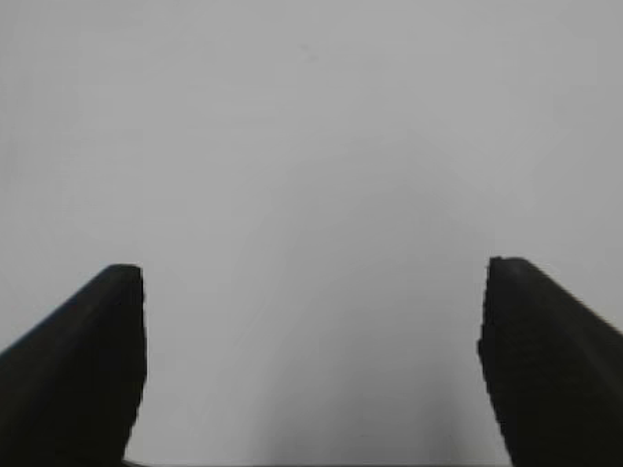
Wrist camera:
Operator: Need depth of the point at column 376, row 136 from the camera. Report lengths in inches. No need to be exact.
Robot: 17
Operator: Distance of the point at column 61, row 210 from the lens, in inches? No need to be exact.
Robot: 16
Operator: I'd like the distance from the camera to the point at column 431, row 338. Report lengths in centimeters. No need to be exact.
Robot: 36
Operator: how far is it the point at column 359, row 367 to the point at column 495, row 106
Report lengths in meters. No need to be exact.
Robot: 0.20
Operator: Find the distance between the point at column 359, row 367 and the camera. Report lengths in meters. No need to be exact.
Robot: 0.35
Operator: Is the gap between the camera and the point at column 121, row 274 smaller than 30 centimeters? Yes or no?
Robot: yes
